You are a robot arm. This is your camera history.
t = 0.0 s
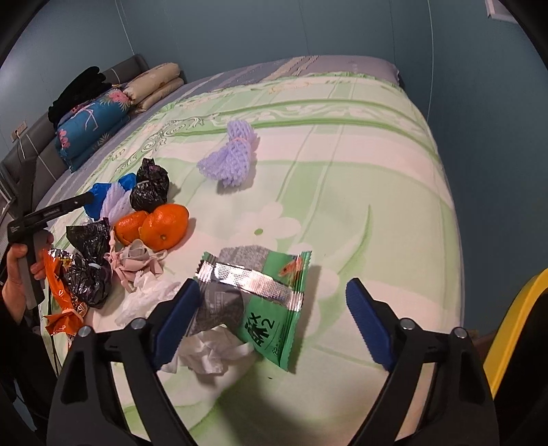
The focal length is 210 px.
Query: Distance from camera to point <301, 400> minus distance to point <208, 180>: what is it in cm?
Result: -19.1 cm.
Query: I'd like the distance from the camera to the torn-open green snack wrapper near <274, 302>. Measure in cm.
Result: 10.9 cm.
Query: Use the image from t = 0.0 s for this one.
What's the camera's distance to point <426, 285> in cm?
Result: 12.0 cm.
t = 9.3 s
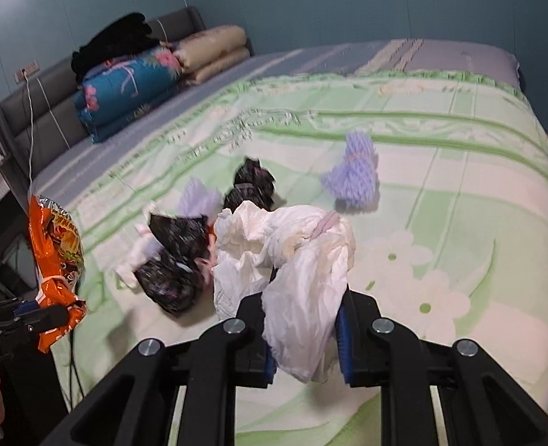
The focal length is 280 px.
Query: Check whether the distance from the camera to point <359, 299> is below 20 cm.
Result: Yes.
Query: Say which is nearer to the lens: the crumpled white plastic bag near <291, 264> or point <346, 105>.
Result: The crumpled white plastic bag near <291, 264>.
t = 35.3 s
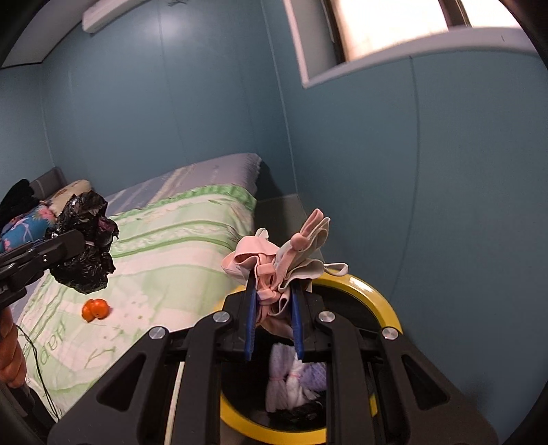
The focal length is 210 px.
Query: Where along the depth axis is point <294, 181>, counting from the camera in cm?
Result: 179.3 cm.
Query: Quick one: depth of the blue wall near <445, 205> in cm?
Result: 19.2 cm.
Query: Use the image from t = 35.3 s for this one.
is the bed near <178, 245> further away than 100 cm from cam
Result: No.
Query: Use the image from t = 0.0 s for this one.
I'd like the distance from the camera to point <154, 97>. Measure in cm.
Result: 128.4 cm.
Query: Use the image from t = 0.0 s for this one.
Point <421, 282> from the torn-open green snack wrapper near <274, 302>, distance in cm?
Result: 10.8 cm.
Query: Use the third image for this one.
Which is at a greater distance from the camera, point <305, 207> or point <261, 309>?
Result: Point <305, 207>.
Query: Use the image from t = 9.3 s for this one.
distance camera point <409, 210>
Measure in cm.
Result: 27.5 cm.
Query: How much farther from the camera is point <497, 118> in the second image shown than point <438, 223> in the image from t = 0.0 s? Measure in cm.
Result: 16.7 cm.
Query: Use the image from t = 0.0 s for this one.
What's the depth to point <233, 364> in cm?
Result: 11.8 cm.
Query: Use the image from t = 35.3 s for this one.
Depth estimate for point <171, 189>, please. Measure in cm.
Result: 115.5 cm.
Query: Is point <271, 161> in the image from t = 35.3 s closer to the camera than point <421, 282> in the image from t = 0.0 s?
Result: No.
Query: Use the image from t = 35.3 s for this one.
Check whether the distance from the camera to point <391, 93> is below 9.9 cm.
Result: No.
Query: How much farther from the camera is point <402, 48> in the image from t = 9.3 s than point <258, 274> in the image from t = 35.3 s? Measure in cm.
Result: 89.7 cm.
